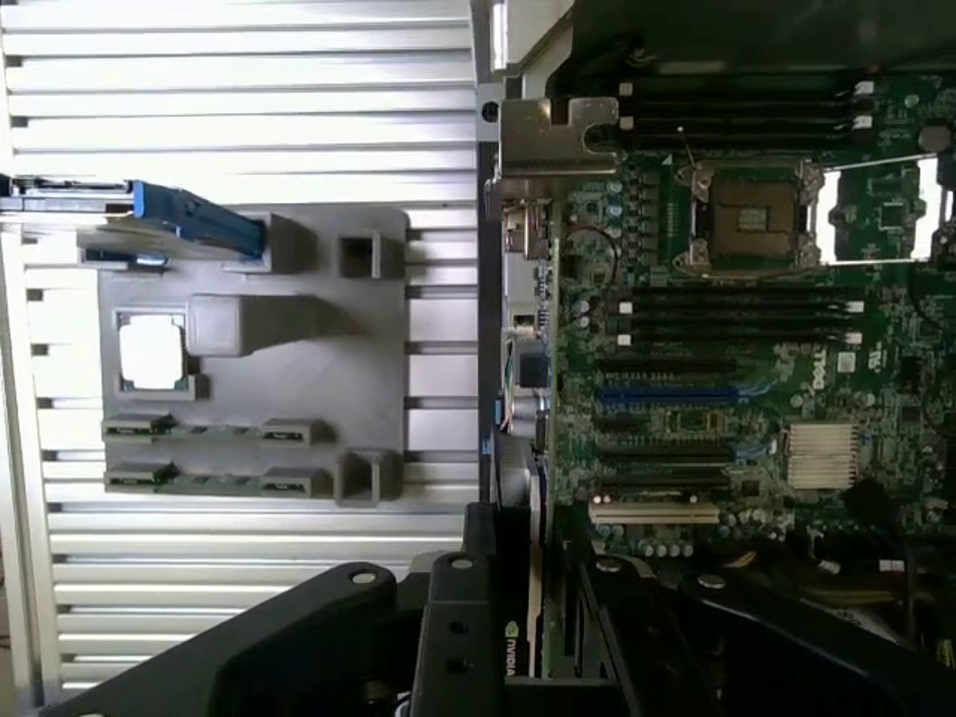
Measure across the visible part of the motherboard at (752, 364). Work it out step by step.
Actual size: about 30.2 cm
Edges: (745, 86), (757, 538)
Apparent size = sqrt((757 - 745)^2 + (538 - 86)^2) = 452 px
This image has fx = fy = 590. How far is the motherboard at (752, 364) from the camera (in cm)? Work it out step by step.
Distance = focal length * actual size / apparent size = 590 * 30.2 / 452 = 39.4 cm
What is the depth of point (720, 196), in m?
0.38
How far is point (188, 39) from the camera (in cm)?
39.9
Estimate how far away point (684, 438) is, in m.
0.40
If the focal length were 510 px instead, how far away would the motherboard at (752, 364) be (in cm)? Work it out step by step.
Distance = focal length * actual size / apparent size = 510 * 30.2 / 452 = 34.1 cm
